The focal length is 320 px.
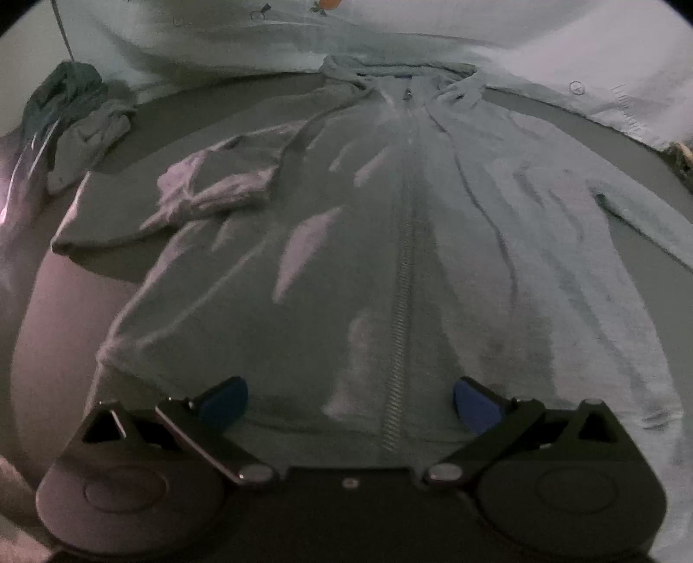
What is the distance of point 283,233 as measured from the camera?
0.772 ft

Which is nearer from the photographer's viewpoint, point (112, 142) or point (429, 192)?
point (429, 192)

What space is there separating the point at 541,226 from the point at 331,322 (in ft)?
0.622

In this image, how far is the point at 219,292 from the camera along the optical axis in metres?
0.201

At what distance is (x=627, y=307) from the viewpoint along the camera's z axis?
0.181 m

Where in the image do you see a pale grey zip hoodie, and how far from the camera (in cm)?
[390,243], 22.6 cm

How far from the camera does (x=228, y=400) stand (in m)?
0.110

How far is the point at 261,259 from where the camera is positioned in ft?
0.720

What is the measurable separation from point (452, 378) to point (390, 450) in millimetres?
51

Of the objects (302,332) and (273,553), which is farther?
(302,332)

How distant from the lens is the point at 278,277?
0.208 meters

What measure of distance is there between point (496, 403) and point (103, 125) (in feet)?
2.217

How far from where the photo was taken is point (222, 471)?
0.054 meters

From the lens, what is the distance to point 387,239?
22.9 cm

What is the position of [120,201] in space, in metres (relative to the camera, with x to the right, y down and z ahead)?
(-0.283, -0.120, 0.299)

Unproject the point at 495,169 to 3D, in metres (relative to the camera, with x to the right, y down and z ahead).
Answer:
(0.138, -0.130, 0.277)

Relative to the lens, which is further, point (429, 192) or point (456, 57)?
point (456, 57)
